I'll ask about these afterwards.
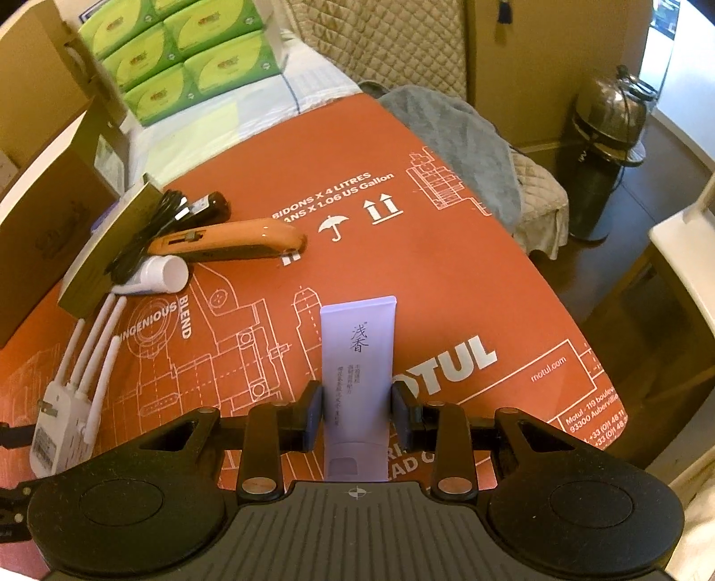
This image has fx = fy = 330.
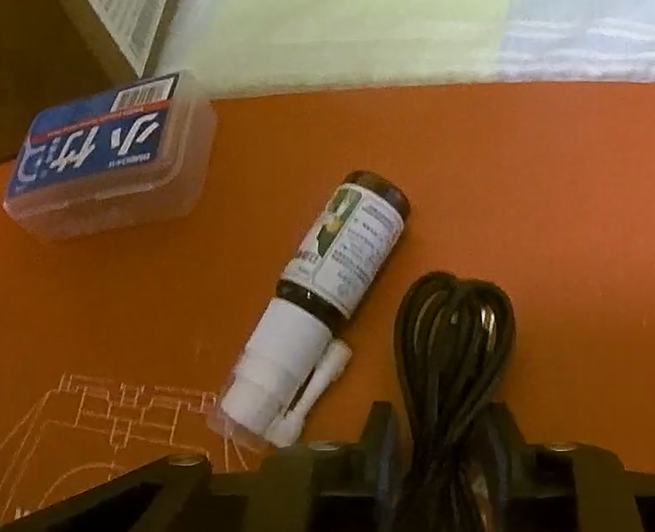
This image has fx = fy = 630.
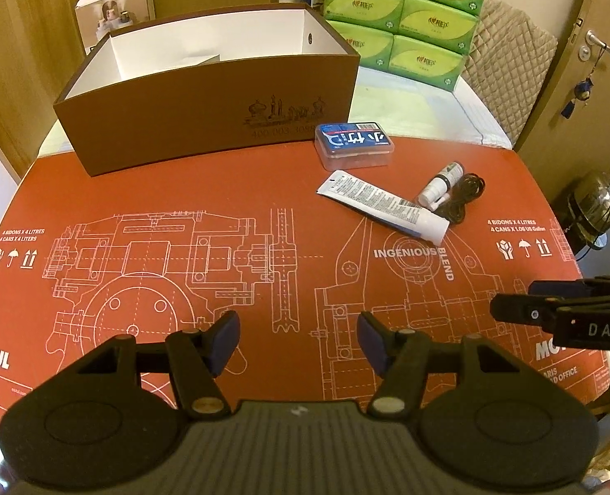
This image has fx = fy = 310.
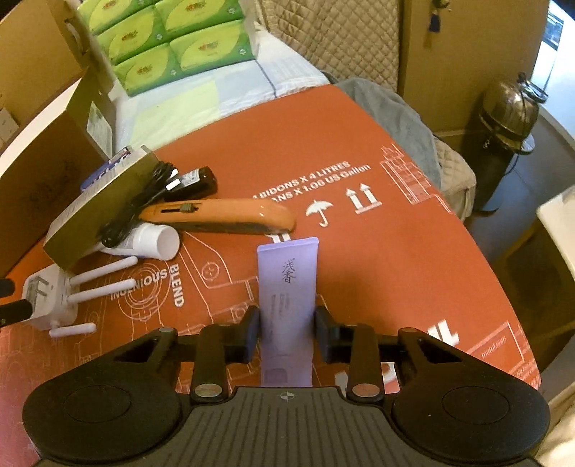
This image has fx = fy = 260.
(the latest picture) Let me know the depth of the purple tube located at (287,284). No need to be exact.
Maybe 130 millimetres.

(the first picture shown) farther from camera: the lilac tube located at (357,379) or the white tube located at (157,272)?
Looks like the white tube.

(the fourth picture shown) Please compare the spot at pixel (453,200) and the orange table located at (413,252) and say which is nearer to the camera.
The orange table located at (413,252), by the look of it.

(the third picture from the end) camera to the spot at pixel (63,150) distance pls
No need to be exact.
237 millimetres or so.

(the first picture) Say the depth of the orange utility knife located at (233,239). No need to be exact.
208 millimetres.

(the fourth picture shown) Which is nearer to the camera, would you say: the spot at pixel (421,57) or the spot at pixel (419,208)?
The spot at pixel (419,208) is closer.

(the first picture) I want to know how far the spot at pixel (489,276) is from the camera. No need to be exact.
About 191 millimetres.

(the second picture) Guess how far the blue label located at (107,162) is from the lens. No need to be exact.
Estimated at 224 millimetres.

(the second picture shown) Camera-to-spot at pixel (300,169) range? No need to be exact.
It's about 235 millimetres away.

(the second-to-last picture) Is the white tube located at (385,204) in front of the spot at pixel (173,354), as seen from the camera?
No.

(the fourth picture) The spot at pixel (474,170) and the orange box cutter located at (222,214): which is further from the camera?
Farther: the spot at pixel (474,170)

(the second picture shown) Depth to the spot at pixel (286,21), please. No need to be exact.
I'd say 281 millimetres.

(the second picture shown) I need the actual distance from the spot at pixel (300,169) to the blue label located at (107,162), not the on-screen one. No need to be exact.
About 72 millimetres apart.

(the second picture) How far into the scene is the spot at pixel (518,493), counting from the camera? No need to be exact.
Depth: 90 millimetres.

